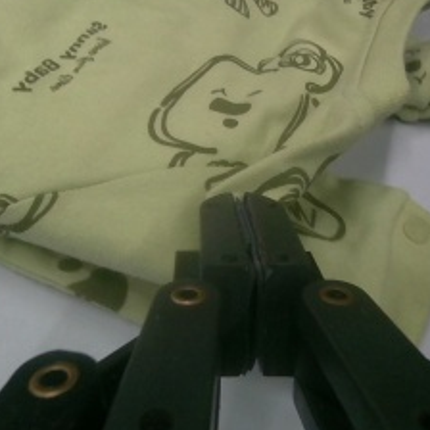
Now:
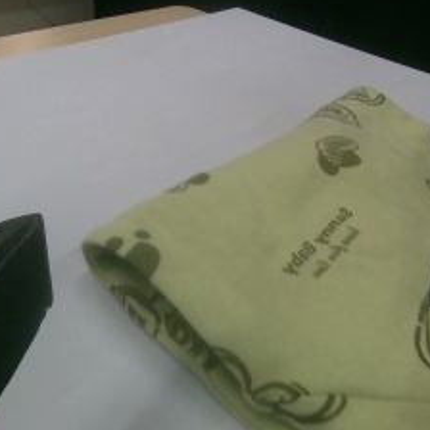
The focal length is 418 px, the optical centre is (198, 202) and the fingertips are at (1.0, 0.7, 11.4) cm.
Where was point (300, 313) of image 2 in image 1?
[25, 128]
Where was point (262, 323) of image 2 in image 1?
out of view
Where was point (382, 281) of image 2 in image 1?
[127, 79]
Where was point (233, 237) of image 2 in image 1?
out of view
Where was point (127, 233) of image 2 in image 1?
out of view
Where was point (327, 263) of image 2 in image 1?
[70, 76]
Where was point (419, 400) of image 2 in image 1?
[133, 173]
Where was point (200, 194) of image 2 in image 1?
out of view
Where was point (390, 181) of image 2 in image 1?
out of view
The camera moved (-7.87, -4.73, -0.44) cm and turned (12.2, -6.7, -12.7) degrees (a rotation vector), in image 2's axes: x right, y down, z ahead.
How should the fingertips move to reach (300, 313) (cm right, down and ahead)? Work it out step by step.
In image 1: (25, 128)
Lens distortion: small
Without the rotation = (25, 128) rotated by (-12.2, 6.7, 12.7) degrees = (92, 190)
Disparity in x = 92 - 300 = -208 px
Pixels from centre = 92 - 198 = -106 px
Depth = (focal length * move right - pixels from centre * move ahead) / disparity = (418 * (-7.87) - (-106) * (-0.44)) / (-208) = (-3289.66 - 46.64) / (-208) = -3336.3 / (-208) = 16.0 cm
Right of the camera = (x - centre x) * depth / focal length = (300 - 198) * 16.0 / 418 = 3.9 cm
Down from the camera = (y - centre y) * depth / focal length = (313 - 202) * 16.0 / 418 = 4.2 cm
Offset = (right, down, depth) - fingertips = (3.9, 4.2, 16.0) - (1.0, 0.7, 11.4) = (2.9, 3.5, 4.6) cm
Between the fingers? no
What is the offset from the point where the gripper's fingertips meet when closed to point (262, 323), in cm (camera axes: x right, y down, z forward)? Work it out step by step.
In image 1: out of view, so can't triangulate
Depth: about 15.4 cm
Right of the camera = (x - centre x) * depth / focal length = (262 - 198) * 15.4 / 418 = 2.4 cm
Down from the camera = (y - centre y) * depth / focal length = (323 - 202) * 15.4 / 418 = 4.5 cm
Offset = (right, down, depth) - fingertips = (2.4, 4.5, 15.4) - (1.0, 0.7, 11.4) = (1.4, 3.8, 4.0) cm
Between the fingers? no
